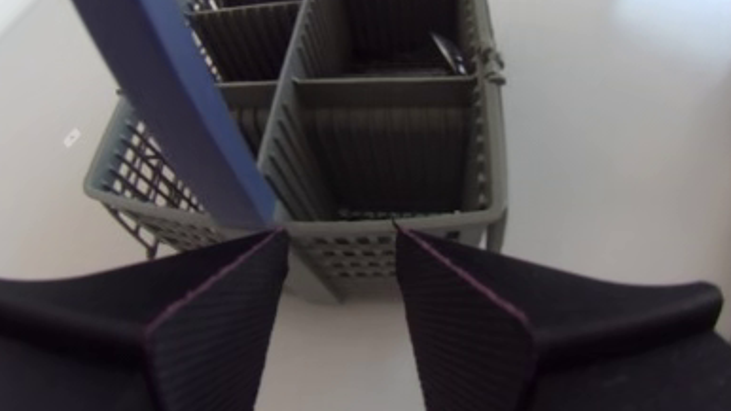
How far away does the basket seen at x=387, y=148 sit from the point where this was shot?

around 204 millimetres

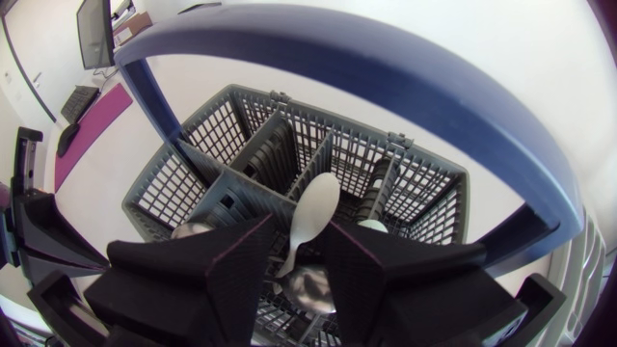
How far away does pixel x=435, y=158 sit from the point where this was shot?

around 148 millimetres

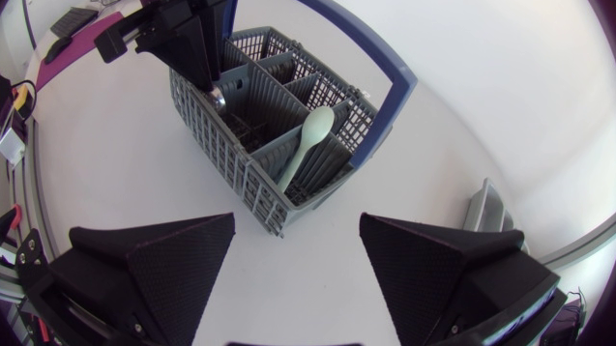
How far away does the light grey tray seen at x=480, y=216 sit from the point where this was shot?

around 302 millimetres

